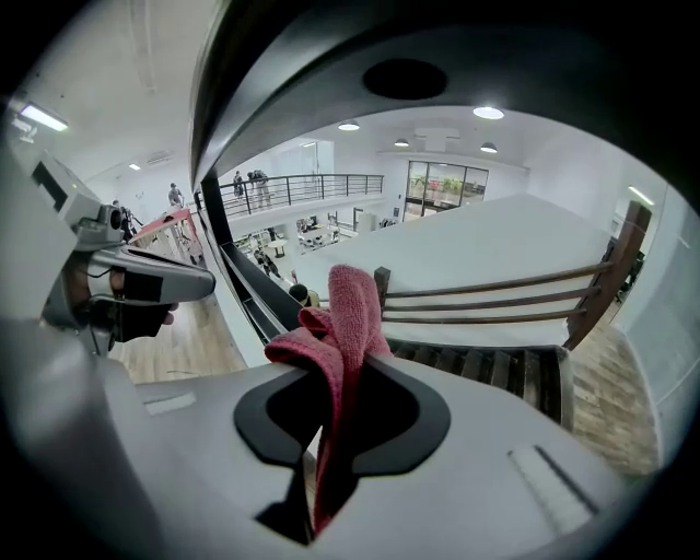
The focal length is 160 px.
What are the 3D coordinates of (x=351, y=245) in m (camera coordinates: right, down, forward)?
(0.033, -0.351, 1.948)

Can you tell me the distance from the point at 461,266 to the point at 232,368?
168.7 cm

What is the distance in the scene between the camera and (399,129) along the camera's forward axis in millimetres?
4231

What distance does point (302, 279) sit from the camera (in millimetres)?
3253

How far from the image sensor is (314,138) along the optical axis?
379.2 centimetres

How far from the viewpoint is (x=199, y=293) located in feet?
0.362

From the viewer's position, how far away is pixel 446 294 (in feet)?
4.234

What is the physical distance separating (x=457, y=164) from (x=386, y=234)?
541.0cm

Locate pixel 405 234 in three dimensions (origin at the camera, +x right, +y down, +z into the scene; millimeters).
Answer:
(508, -364, 1422)

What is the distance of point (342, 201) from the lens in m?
5.282

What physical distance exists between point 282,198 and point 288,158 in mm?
2662

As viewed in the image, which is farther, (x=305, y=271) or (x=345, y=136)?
(x=345, y=136)

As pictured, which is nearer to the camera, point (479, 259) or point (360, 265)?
point (479, 259)

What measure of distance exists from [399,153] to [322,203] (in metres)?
3.597

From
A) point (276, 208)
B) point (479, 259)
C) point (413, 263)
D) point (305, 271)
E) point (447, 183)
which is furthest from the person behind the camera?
point (447, 183)

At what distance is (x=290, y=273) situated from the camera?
18.753ft

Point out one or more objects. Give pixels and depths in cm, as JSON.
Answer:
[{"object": "cloth", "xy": [347, 312], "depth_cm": 9.2}]

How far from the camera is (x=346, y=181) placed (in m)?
5.278
